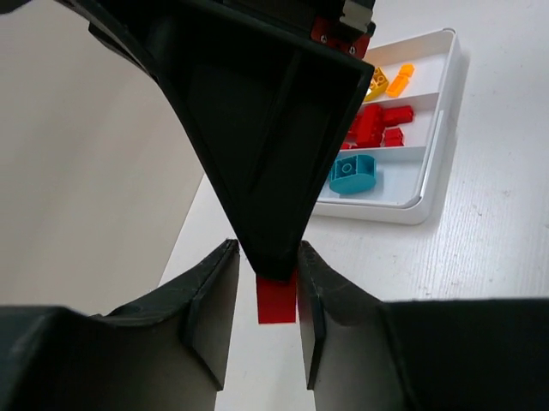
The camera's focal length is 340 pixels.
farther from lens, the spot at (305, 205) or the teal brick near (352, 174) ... The teal brick near (352, 174)
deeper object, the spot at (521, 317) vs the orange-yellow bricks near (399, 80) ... The orange-yellow bricks near (399, 80)
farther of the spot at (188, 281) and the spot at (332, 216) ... The spot at (332, 216)
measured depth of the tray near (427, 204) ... 388 millimetres
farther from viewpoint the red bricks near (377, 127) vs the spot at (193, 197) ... The spot at (193, 197)
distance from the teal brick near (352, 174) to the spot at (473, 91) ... 191 millimetres
